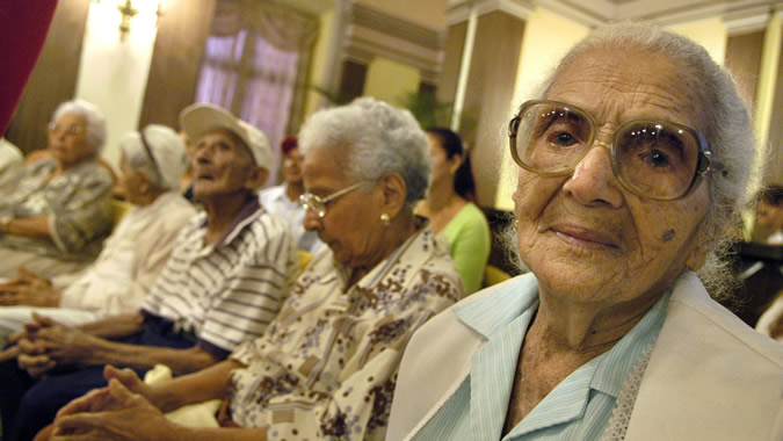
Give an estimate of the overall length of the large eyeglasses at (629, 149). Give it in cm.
14.0

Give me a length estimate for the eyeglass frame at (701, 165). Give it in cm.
14.0

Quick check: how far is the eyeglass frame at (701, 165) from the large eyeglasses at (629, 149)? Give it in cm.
4.5

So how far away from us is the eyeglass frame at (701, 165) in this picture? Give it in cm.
47.4

